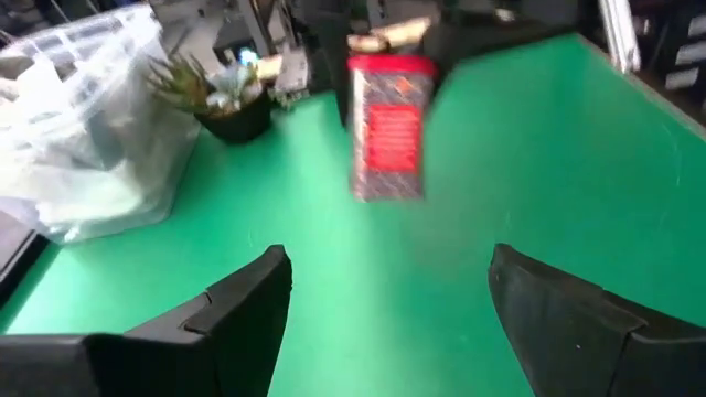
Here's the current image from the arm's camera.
Question: Can you tell me how I should move the hand, sideways, vertically and forward or back, to get to the red-lidded spice tin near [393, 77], in cm?
Answer: Right: 1 cm, then up: 5 cm, then forward: 11 cm.

Question: Check the wrist cam and decide if the hand goes up or down to aim at the red lid.
Answer: Up.

Question: What forward advance puts the fingertips level with the red lid, in cm?
Answer: 11 cm.

